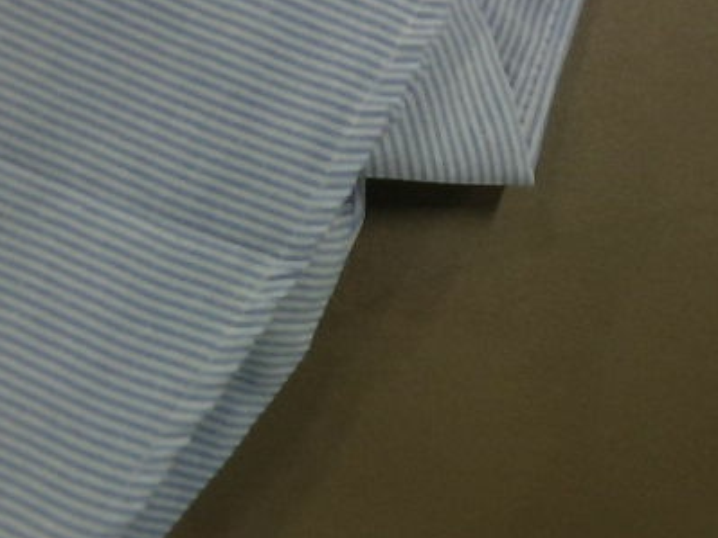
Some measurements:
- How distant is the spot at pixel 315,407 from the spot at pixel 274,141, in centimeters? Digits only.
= 6.0
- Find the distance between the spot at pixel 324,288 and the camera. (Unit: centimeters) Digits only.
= 18.5
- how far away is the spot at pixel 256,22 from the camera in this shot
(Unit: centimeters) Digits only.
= 18.0
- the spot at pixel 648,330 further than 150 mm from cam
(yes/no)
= Yes.
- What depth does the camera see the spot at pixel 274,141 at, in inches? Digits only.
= 6.8
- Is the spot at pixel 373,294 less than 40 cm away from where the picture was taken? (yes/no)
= Yes.
